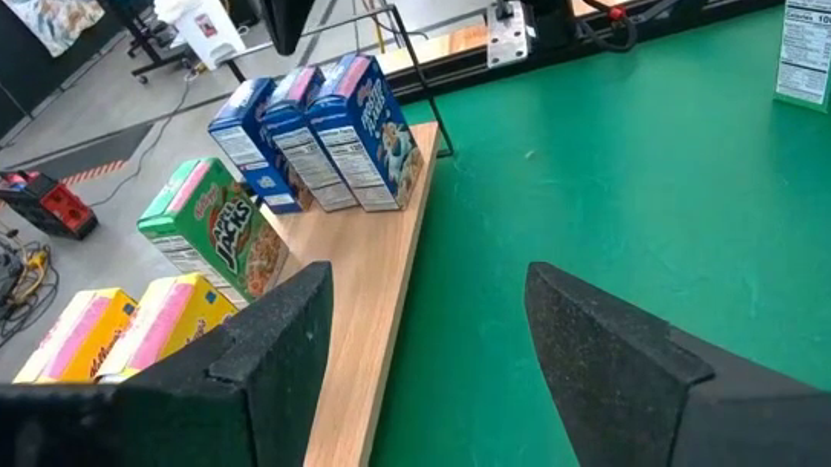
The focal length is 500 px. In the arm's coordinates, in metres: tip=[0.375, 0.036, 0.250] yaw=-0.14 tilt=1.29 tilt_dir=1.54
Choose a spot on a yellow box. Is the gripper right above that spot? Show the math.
Yellow box: pixel (66, 359)
Where the gripper would land: below the picture
Error right in the picture ≈ -0.243 m
Error up in the picture ≈ 0.094 m
Picture right, in the arm's axes = (cos(yaw), sin(yaw)) = (cos(-0.14), sin(-0.14)) = (0.990, -0.140)
Picture up, in the arm's axes = (-sin(yaw), cos(yaw)) = (0.140, 0.990)
Move = error right · picture right + error up · picture up = -0.243 · (0.990, -0.140) + 0.094 · (0.140, 0.990) = (-0.227, 0.127) m
Target = tip + move = (0.375, 0.036) + (-0.227, 0.127) = (0.148, 0.163) m
Distance to move = √((-0.227)² + 0.127²) = 0.260 m
Lined up (within 0.02 m)? 0.260 ≥ 0.02, so no
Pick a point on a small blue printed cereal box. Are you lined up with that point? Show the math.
Small blue printed cereal box: pixel (239, 135)
Where the gripper would land: below the picture
Error right in the picture ≈ -0.187 m
Error up in the picture ≈ 0.316 m
Picture right, in the arm's axes = (cos(yaw), sin(yaw)) = (cos(-0.14), sin(-0.14)) = (0.990, -0.140)
Picture up, in the arm's axes = (-sin(yaw), cos(yaw)) = (0.140, 0.990)
Move = error right · picture right + error up · picture up = -0.187 · (0.990, -0.140) + 0.316 · (0.140, 0.990) = (-0.141, 0.339) m
Target = tip + move = (0.375, 0.036) + (-0.141, 0.339) = (0.234, 0.375) m
Distance to move = √((-0.141)² + 0.339²) = 0.367 m
Lined up (within 0.02 m)? 0.367 ≥ 0.02, so no
